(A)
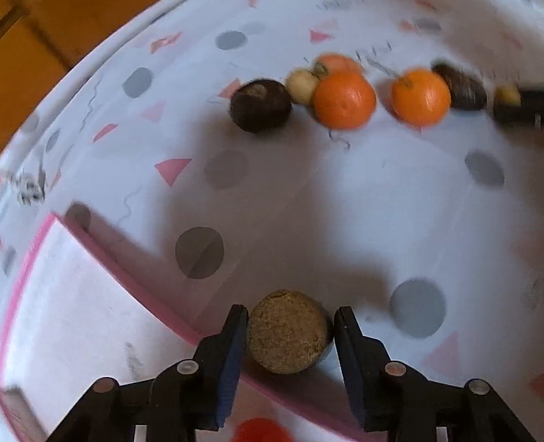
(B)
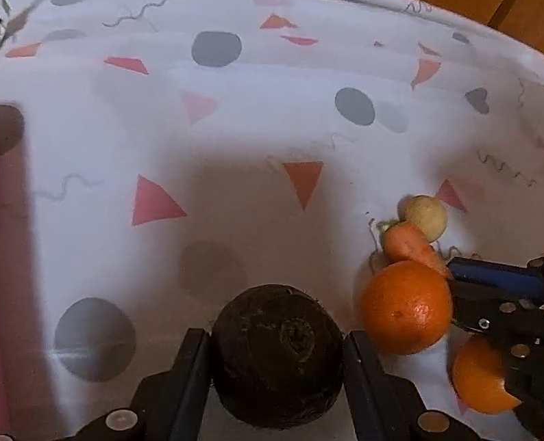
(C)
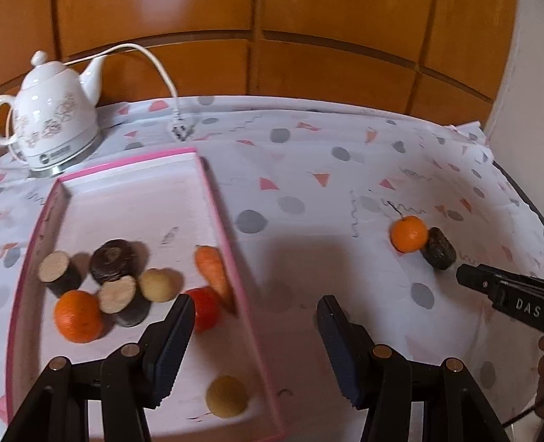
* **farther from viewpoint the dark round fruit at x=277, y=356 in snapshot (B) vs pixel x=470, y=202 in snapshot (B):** Pixel x=470, y=202 in snapshot (B)
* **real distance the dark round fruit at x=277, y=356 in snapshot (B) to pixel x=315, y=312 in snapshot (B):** 1.9cm
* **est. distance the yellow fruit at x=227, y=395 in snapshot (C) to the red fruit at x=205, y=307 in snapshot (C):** 6.1cm
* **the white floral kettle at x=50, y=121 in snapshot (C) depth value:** 24.9cm
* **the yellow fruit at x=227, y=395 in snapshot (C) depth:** 13.1cm
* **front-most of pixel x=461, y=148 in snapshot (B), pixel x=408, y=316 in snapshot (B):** Pixel x=408, y=316 in snapshot (B)
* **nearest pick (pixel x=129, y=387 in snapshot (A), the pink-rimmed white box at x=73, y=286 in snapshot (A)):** Pixel x=129, y=387 in snapshot (A)
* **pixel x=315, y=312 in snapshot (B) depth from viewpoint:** 12.1cm
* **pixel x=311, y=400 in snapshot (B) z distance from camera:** 11.0cm
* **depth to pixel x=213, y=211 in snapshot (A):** 16.7cm
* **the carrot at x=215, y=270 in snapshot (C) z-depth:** 19.0cm
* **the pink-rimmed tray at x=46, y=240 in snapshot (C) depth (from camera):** 19.4cm
